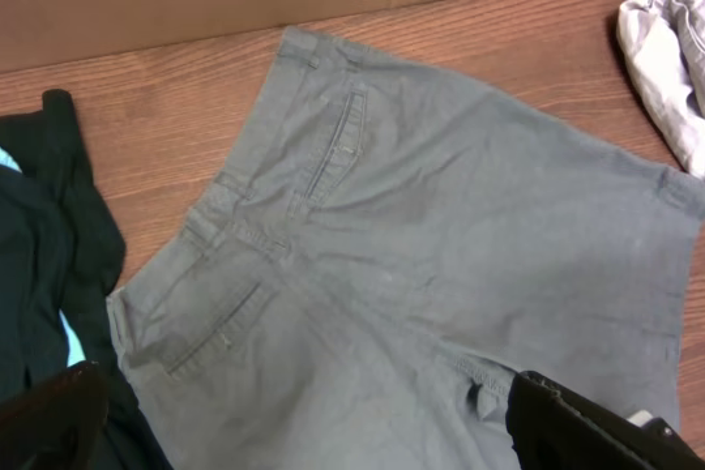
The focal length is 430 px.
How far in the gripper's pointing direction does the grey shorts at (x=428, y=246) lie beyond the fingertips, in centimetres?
33.7 cm
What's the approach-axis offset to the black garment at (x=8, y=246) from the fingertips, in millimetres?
284 mm
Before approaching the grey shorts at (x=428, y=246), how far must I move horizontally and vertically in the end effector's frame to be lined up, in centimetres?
Right 12.8 cm, down 13.9 cm
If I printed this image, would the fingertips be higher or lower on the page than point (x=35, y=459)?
Higher
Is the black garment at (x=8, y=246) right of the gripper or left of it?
Left
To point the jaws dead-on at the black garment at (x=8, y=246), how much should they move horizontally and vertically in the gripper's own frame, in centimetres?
Left 28.8 cm, down 11.3 cm
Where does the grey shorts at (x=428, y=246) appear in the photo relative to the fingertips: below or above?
Above
